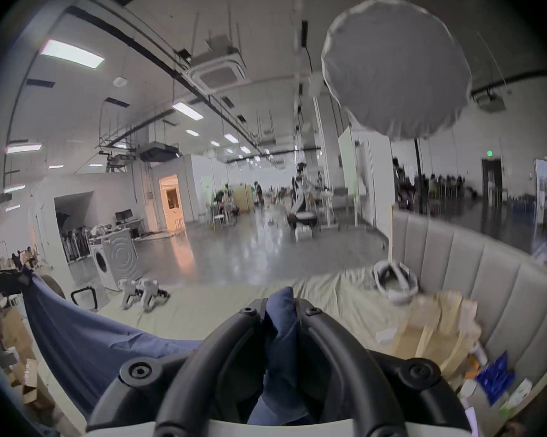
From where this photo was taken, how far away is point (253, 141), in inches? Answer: 291.2 inches
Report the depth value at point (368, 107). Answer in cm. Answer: 81.2 centimeters
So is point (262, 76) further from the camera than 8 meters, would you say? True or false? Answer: False
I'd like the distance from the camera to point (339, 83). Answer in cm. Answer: 76.6 centimeters
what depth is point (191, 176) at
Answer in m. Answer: 6.705 meters
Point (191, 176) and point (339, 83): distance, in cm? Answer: 705.6 centimeters
